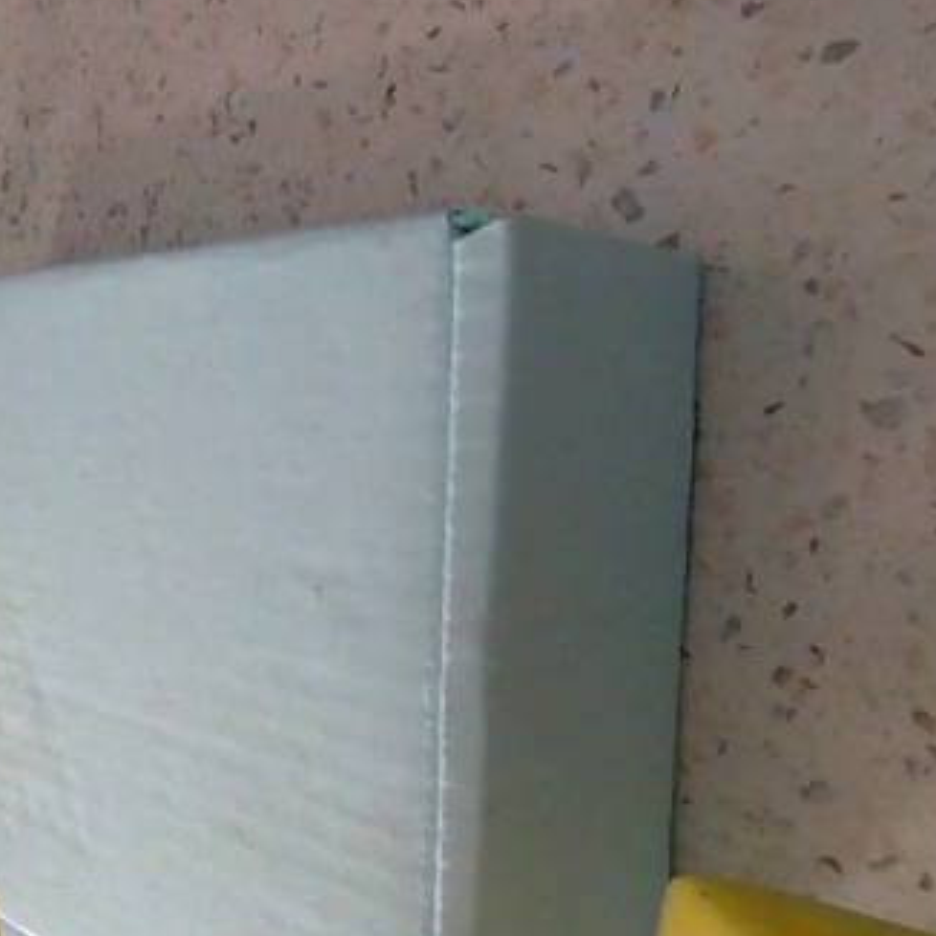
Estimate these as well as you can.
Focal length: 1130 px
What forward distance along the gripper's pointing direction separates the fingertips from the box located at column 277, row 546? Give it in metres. 0.043m
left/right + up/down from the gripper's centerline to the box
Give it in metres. Left: 0.005m, then up: 0.014m
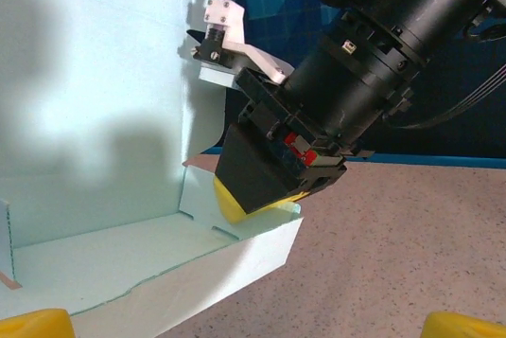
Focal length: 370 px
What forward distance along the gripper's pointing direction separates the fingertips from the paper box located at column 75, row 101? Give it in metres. 0.143m
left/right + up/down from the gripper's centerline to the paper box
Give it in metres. Left: 0.099m, then up: 0.025m
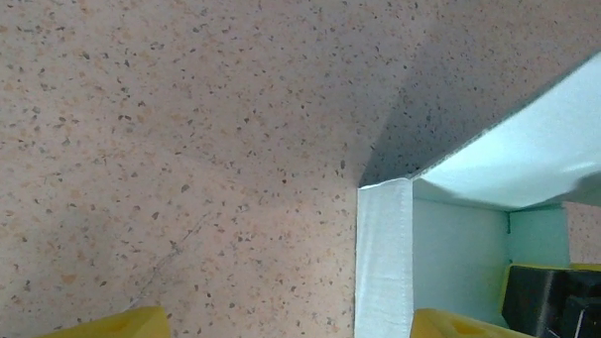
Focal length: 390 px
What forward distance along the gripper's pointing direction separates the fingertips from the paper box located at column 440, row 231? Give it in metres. 0.153m
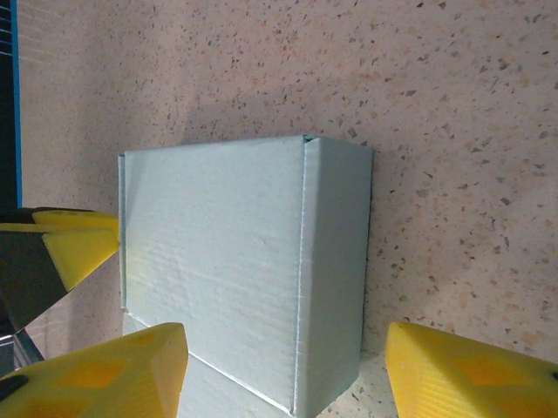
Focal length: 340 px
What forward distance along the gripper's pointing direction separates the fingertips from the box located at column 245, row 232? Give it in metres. 0.051m
